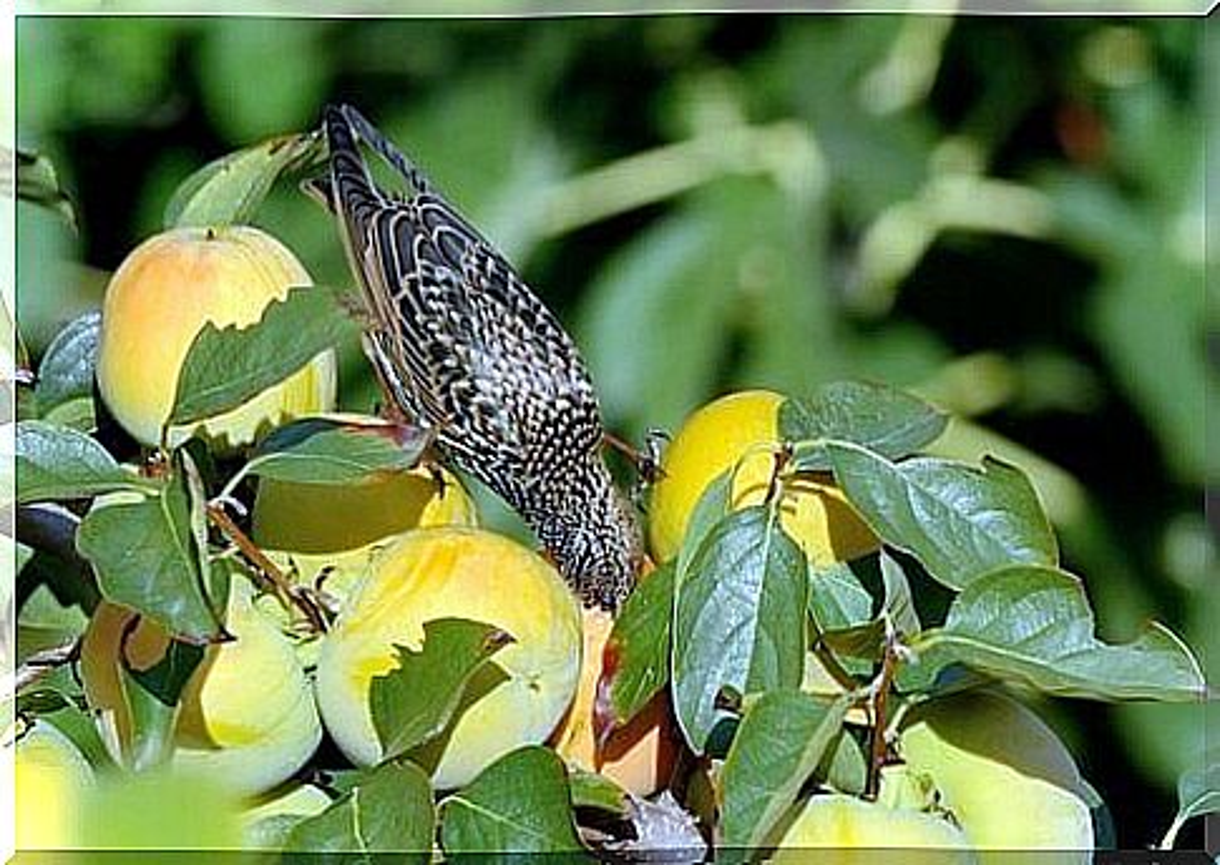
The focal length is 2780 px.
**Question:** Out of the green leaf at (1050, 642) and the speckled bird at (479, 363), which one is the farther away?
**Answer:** The speckled bird, it's more distant.

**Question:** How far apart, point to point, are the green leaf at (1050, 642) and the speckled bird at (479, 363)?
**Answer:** 22.3cm or so.

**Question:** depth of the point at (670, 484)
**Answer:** It's about 78.9cm away.

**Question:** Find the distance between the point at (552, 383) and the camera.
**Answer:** About 85.9cm from the camera.

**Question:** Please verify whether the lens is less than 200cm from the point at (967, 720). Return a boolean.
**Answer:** True

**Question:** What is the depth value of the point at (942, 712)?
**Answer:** The point at (942, 712) sits about 72.4cm away.

